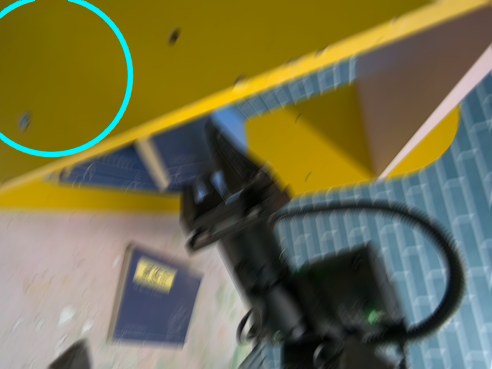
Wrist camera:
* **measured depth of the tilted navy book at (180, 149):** 22.7 centimeters
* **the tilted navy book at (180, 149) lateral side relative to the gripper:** left
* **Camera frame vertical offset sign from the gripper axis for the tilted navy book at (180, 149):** up
